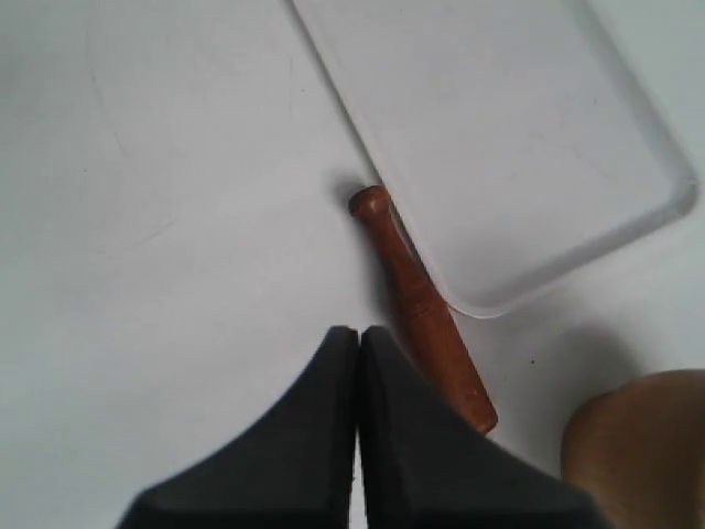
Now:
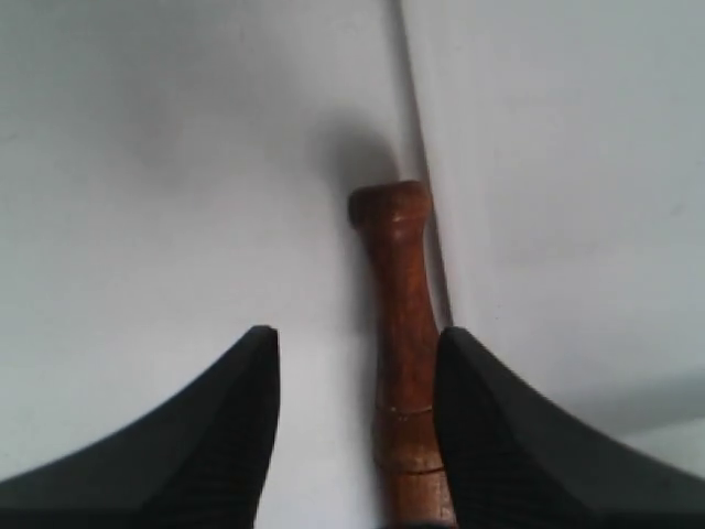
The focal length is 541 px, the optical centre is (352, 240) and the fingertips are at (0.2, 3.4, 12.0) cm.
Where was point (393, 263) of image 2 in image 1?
[377, 224]
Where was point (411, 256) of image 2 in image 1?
[385, 218]
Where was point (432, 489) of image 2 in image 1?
[428, 323]
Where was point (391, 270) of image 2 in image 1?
[377, 227]
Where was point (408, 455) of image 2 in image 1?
[412, 311]
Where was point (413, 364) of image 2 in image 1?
[402, 267]
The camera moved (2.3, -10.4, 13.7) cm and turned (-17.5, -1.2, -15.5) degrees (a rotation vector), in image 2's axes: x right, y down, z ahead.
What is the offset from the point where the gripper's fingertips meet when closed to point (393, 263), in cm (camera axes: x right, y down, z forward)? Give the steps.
In image 1: (377, 224)
Lens distortion: small
With the camera's turn undone = (377, 224) rotated by (17.5, 1.2, 15.5) degrees = (417, 63)
Parallax in y = 63 - 263 = -200 px
Pixels from centre = 63 - 240 = -177 px
Depth = (focal length * move down - pixels from centre * move ahead) / parallax = (541 * (-10.4) - (-177) * 13.7) / (-200) = (-5626.4 - (-2424.9)) / (-200) = -3201.5 / (-200) = 16.0 cm
Right of the camera = (x - centre x) * depth / focal length = (393 - 352) * 16.0 / 541 = 1.2 cm
Down from the camera = (y - centre y) * depth / focal length = (263 - 240) * 16.0 / 541 = 0.7 cm
Offset = (right, down, depth) - fingertips = (1.2, 0.7, 16.0) - (0.2, 3.4, 12.0) = (1.0, -2.7, 4.0) cm
If I closed now, would that point be between the fingertips? no
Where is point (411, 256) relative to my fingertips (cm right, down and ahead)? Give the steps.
In image 1: (385, 218)
Lens distortion: small
With the camera's turn undone = (385, 218) rotated by (17.5, 1.2, 15.5) degrees = (427, 59)
Parallax in y = 59 - 256 = -197 px
Pixels from centre = 59 - 240 = -181 px
Depth = (focal length * move down - pixels from centre * move ahead) / parallax = (541 * (-10.4) - (-181) * 13.7) / (-197) = (-5626.4 - (-2479.7)) / (-197) = -3146.7 / (-197) = 16.0 cm
Right of the camera = (x - centre x) * depth / focal length = (411 - 352) * 16.0 / 541 = 1.7 cm
Down from the camera = (y - centre y) * depth / focal length = (256 - 240) * 16.0 / 541 = 0.5 cm
Offset = (right, down, depth) - fingertips = (1.7, 0.5, 16.0) - (0.2, 3.4, 12.0) = (1.5, -2.9, 4.0) cm
If I closed now, would that point be between the fingertips? no
